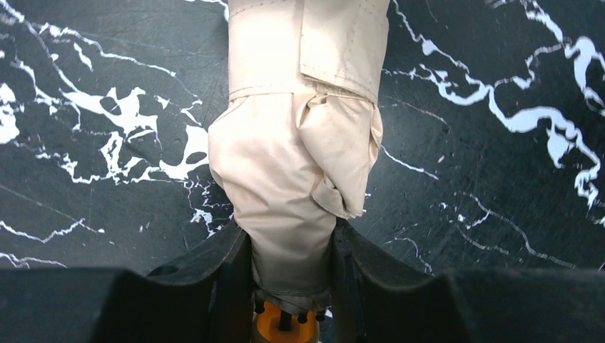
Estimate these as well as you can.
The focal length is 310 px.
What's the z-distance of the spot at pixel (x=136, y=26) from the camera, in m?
0.133 m
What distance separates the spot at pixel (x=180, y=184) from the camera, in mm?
146 mm
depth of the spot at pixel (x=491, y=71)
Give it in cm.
16.0 cm
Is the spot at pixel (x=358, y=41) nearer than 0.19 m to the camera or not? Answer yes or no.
Yes
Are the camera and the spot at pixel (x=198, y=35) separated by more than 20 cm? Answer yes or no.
No
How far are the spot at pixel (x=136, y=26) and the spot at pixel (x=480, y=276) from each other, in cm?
15.4 cm
